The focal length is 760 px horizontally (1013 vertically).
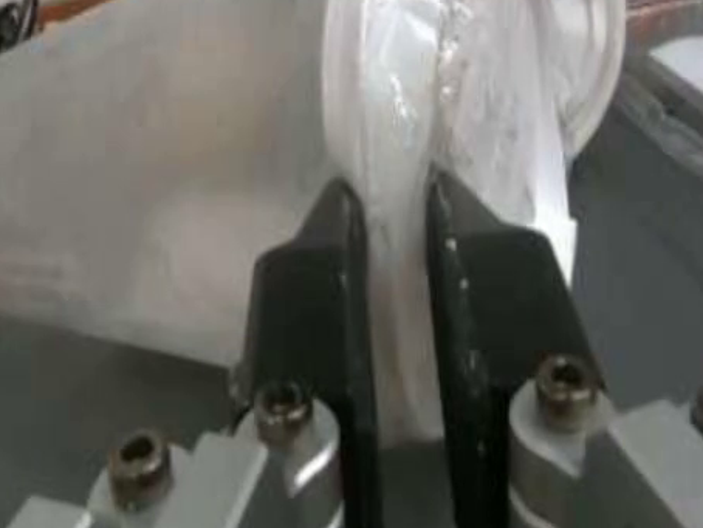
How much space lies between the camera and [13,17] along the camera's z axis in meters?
0.545

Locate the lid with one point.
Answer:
[477,8]

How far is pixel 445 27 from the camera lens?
14.0cm

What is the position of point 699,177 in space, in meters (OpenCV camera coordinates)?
(0.106, -0.020, 0.232)

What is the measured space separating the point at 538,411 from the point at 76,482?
13.1 cm

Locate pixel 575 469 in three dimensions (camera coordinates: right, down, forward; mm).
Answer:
(25, 17, 87)

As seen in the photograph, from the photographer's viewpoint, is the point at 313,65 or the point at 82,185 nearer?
the point at 313,65

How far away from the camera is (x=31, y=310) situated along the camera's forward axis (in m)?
0.212

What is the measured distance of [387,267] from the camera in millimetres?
136

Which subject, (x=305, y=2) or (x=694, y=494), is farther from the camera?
(x=305, y=2)

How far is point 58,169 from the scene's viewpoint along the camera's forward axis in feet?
0.617

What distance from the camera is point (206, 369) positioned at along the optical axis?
0.213 meters

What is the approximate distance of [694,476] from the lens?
2.94 inches

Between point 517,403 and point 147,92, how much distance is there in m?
0.107

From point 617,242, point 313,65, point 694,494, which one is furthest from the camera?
point 617,242

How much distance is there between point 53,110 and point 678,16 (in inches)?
9.52

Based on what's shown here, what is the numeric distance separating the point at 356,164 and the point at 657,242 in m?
0.117

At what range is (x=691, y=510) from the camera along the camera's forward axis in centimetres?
7.1
